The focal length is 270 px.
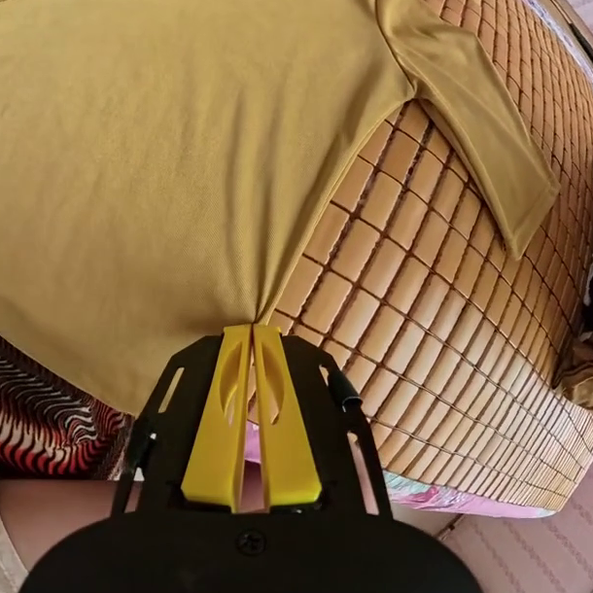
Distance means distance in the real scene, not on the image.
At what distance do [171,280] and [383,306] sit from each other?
148 mm

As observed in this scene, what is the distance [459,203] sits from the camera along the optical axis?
7.79 inches

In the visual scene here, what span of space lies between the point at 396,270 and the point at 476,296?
0.287ft

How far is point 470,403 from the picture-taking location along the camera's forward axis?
0.226 meters

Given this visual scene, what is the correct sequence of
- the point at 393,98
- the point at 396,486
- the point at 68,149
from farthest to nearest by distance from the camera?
the point at 396,486 → the point at 393,98 → the point at 68,149

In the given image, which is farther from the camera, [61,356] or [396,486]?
[396,486]

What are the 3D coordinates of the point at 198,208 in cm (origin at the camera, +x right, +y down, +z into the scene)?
(-6.1, -5.7, 16.3)

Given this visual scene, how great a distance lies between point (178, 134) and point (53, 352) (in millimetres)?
190

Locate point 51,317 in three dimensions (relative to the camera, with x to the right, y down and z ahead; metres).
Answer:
(-0.182, 0.010, 0.150)

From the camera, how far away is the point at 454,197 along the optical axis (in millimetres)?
196

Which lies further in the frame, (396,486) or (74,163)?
(396,486)

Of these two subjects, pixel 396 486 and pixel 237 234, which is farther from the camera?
pixel 396 486

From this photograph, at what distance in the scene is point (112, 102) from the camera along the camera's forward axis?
137mm

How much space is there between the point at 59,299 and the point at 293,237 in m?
0.174

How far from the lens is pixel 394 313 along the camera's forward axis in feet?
0.644

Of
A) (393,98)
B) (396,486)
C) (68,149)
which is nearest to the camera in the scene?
(68,149)

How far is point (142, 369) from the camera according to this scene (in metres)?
0.171

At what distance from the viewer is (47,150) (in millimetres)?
130

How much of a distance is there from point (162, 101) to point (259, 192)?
9.6 cm

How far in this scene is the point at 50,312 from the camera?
14.9 cm

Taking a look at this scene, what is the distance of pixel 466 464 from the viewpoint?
9.49 inches

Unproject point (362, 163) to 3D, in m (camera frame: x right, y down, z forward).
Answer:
(0.047, -0.092, 0.179)

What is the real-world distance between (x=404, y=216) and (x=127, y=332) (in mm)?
214
